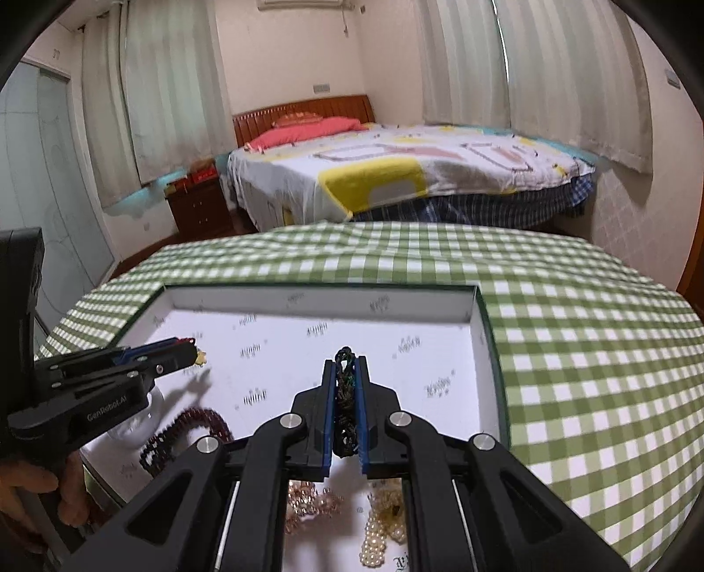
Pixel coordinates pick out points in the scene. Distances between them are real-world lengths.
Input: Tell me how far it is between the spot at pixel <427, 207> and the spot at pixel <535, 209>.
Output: 54.6 cm.
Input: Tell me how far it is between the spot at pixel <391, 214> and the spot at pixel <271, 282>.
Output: 34.2 cm.
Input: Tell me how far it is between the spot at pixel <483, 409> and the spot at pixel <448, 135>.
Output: 128.2 cm.
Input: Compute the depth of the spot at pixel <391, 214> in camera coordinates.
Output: 49.8 cm.
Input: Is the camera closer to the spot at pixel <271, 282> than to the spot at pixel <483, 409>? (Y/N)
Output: N.
